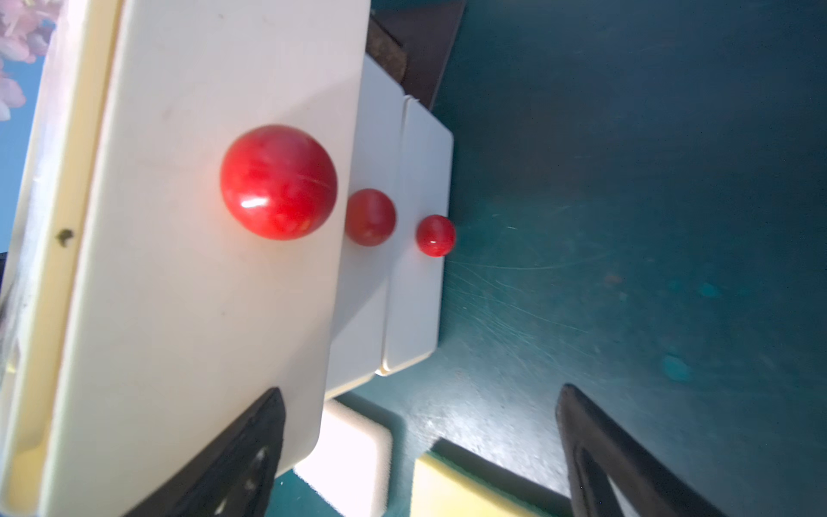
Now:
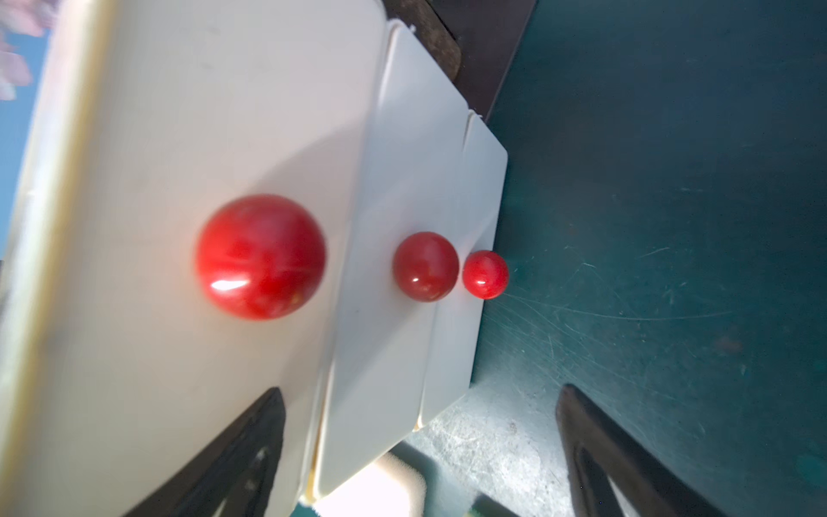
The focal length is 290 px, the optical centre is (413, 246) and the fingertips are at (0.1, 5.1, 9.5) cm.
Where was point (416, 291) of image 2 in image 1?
[362, 237]
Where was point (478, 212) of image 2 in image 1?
[428, 185]
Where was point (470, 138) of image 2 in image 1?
[408, 119]
